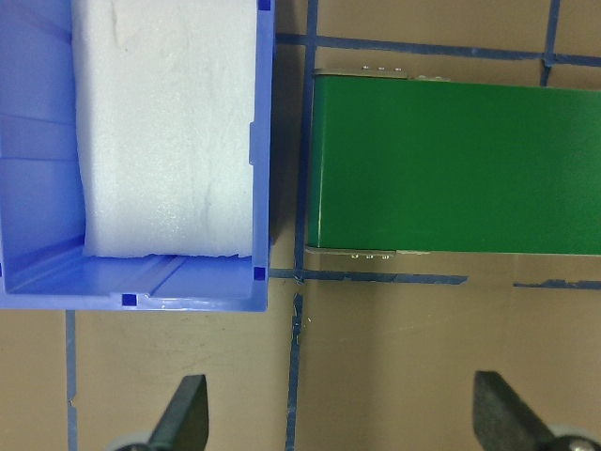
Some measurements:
Measured from the fingertips, the blue bin @ (47, 272) is 30.5 cm away.
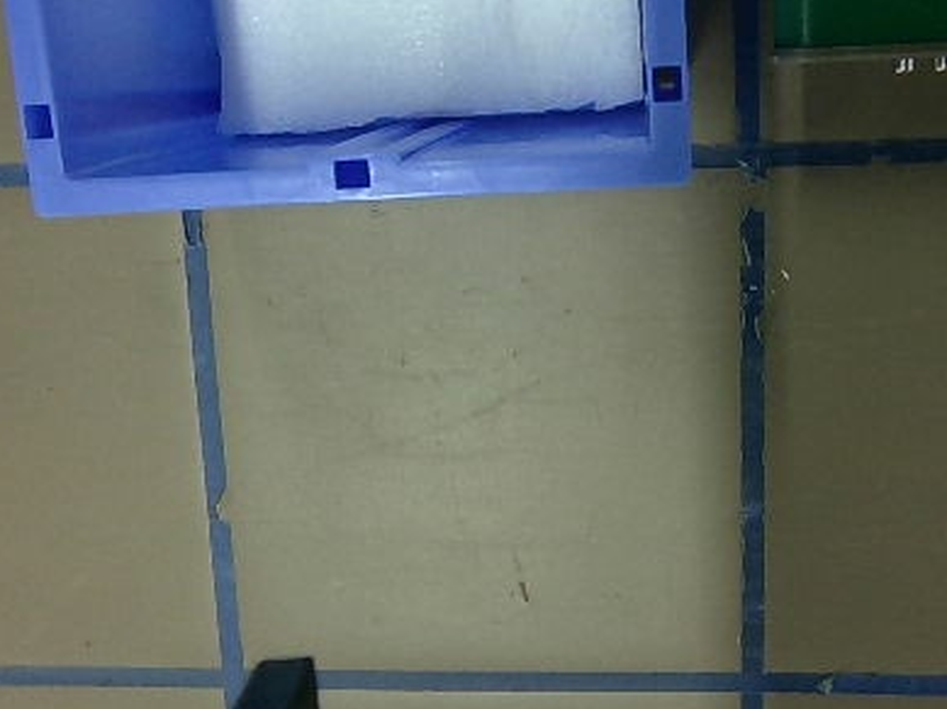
Measured from the fingertips, the blue bin @ (113, 37) is 30.5 cm away.
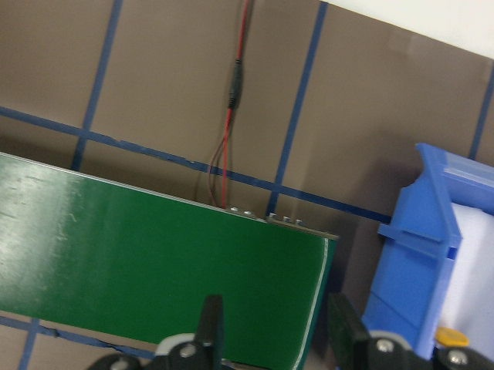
Measured from the fingertips, the blue bin @ (411, 283) is 26.3 cm away.
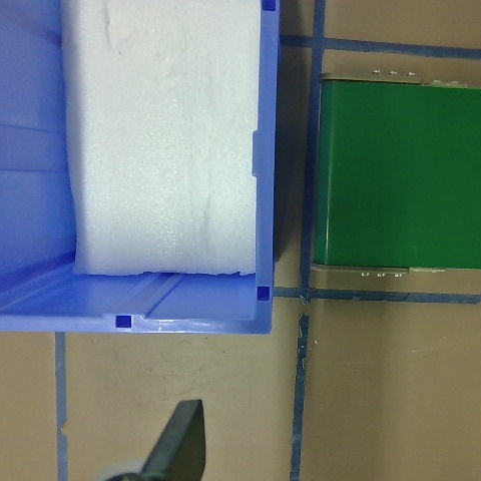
Measured from the fingertips, the blue bin @ (33, 291) is 30.1 cm away.
